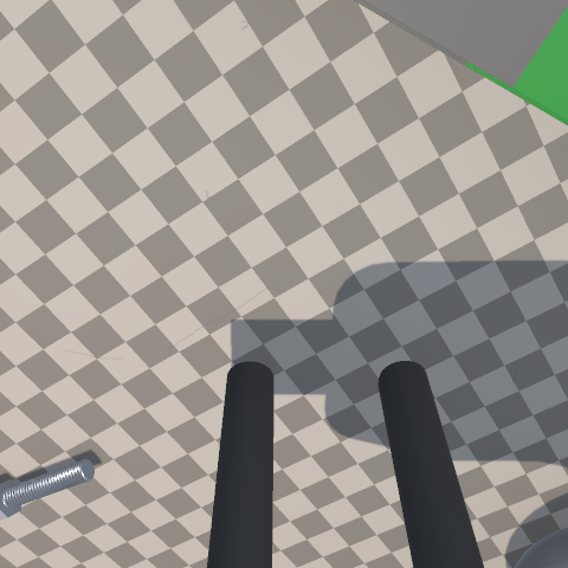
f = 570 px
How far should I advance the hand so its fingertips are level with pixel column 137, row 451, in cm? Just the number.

0.7

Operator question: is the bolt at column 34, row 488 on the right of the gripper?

Nope.

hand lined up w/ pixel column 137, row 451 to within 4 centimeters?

Nope.

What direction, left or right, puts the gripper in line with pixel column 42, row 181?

left

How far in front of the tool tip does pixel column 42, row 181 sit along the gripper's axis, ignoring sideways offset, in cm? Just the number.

1.7

